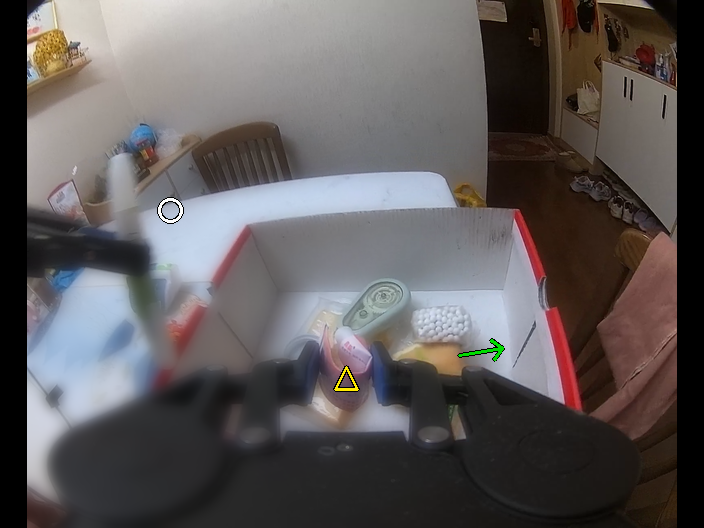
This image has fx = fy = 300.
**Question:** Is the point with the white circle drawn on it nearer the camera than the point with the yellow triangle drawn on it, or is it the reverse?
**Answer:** the point with the yellow triangle drawn on it

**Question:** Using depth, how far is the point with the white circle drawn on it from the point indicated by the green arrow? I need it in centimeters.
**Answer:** approx. 79.8 cm

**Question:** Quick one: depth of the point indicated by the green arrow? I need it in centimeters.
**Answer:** approx. 26.1 cm

